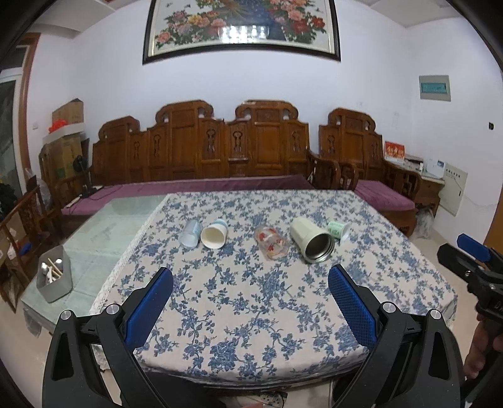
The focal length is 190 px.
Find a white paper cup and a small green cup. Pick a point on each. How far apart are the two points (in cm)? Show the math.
White paper cup: pixel (214, 234), depth ≈ 53.4 cm
Small green cup: pixel (338, 229), depth ≈ 55.3 cm
Difference across the image ≈ 37.1 cm
Depth difference = 55.3 − 53.4 = 1.9 cm
Distance = √(difference across the image² + depth difference²) = √(37.1² + 1.9²) = 37.1 cm
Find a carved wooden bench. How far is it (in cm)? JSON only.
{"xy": [226, 147], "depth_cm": 150.8}
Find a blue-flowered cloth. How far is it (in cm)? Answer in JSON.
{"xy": [245, 308], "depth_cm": 36.5}
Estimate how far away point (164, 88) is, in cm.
131.8
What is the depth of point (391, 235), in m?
0.58
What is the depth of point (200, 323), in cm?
32.4
